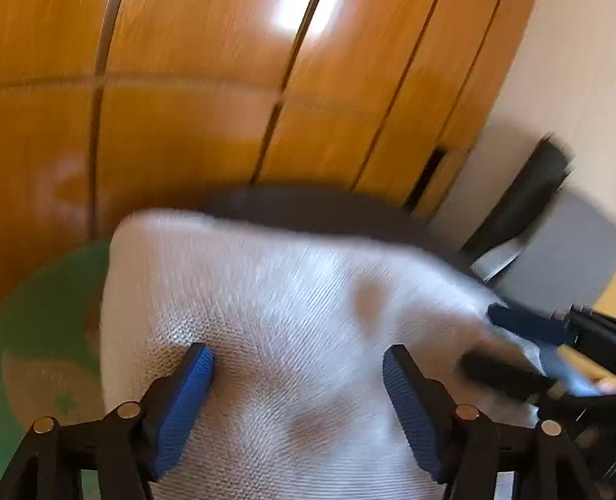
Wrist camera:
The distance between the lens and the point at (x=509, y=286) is 1042 millimetres.
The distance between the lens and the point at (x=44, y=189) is 270 millimetres.
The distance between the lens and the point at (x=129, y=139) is 305 millimetres.
